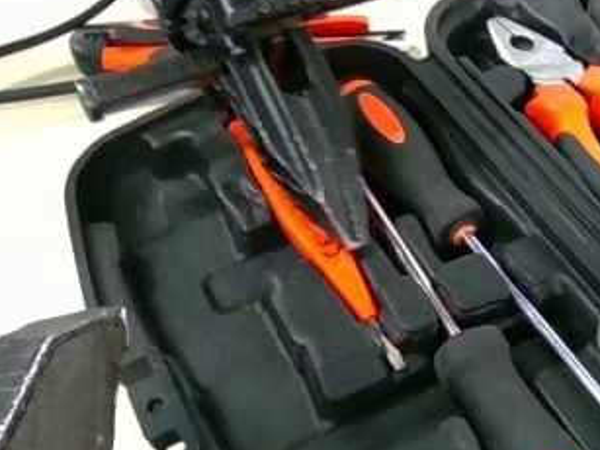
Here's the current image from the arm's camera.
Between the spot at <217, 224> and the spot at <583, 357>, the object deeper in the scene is the spot at <217, 224>.
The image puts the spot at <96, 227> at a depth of 27 cm.
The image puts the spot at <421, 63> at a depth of 30 cm.
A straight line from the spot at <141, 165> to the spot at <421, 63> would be 11 cm long.
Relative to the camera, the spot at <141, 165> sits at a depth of 30 cm.
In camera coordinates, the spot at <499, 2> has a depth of 32 cm.
